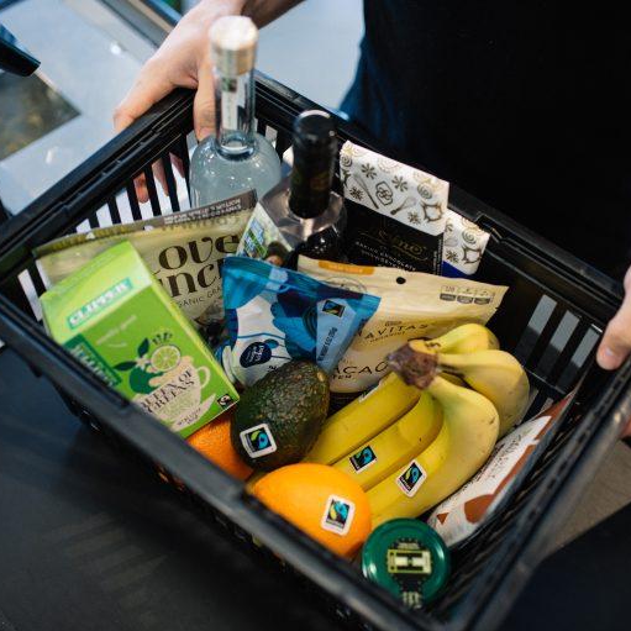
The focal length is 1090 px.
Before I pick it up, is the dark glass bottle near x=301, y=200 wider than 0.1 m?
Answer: no
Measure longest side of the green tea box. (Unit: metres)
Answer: Somewhere around 0.159 m.
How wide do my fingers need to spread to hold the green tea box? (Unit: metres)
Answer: roughly 0.083 m
